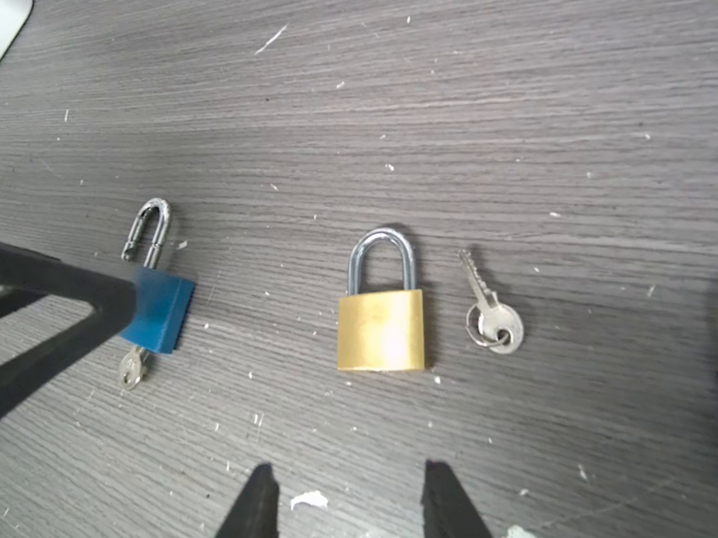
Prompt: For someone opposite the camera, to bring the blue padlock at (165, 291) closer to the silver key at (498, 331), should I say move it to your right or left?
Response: left

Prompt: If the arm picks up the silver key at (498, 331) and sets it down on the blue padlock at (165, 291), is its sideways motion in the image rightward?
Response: no

